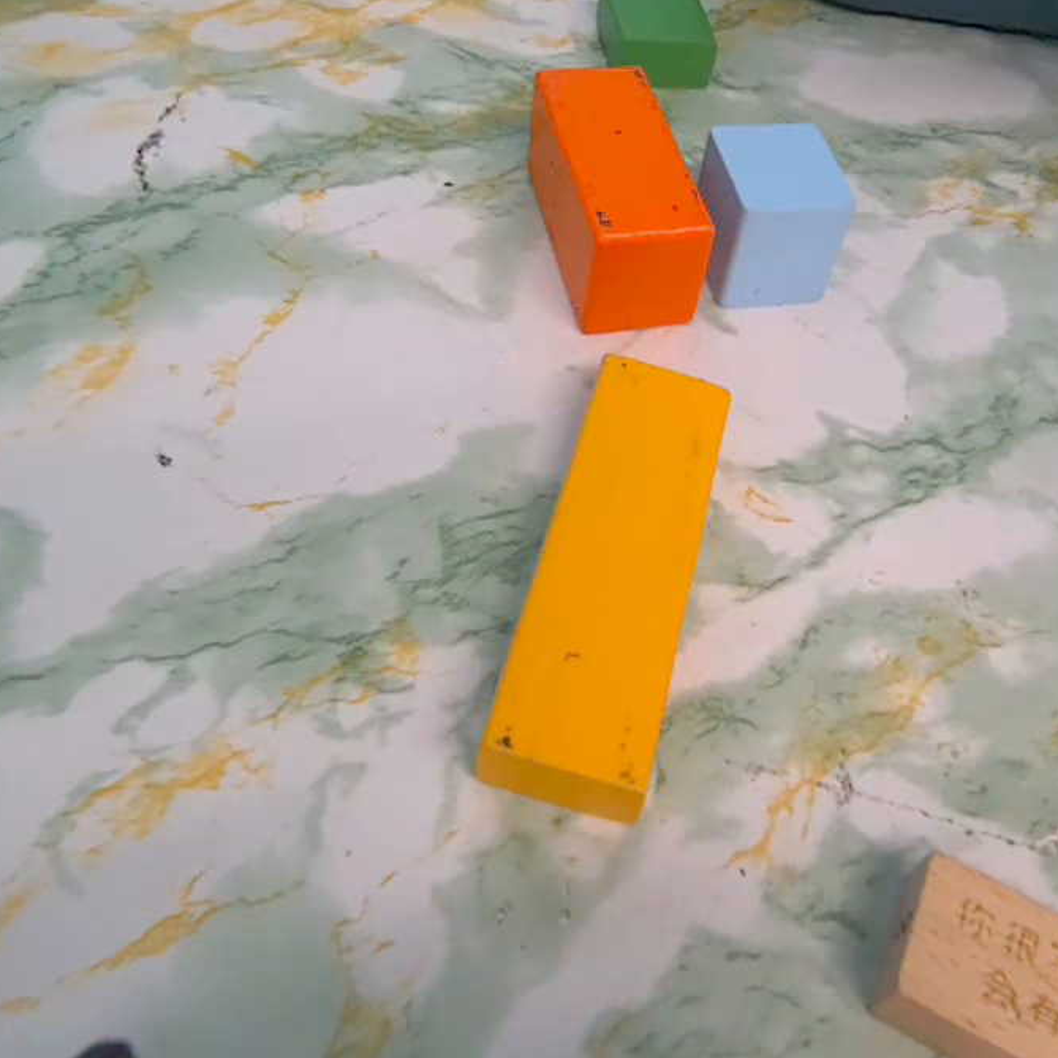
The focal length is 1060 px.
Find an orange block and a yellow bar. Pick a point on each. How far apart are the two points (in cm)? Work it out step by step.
Orange block: at (612, 187), depth ~ 24.7 cm
Yellow bar: at (570, 747), depth ~ 18.4 cm
Difference in the image plane ~ 10.8 cm
Depth difference = 24.7 - 18.4 = 6.3 cm
Straight-line distance = sqrt(difference in the image plane**2 + depth difference**2) = sqrt(10.8**2 + 6.3**2) = 12.5 cm
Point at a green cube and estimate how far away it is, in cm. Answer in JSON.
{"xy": [653, 29], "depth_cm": 31.4}
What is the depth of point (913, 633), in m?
0.227
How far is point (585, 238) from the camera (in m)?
0.244
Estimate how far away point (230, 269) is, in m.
0.253
